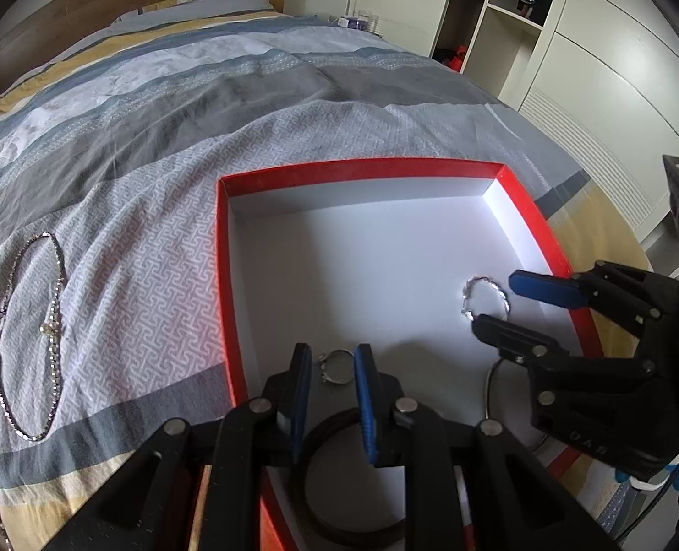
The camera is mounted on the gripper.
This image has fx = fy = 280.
* **3D distance between the spot at pixel (128, 284) and the red box at (360, 166):** 6 inches
* **the red box at (360, 166) camera range:** 6 inches
* **viewer distance to the spot at pixel (540, 308):** 7 inches
* **the spot at pixel (359, 508) compared to the spot at pixel (432, 255), nearer:** The spot at pixel (359, 508)
* **camera-nearest of the spot at pixel (128, 284) and the spot at pixel (443, 177):** The spot at pixel (128, 284)
* **line length the spot at pixel (540, 308) to the spot at pixel (380, 505):** 7 inches
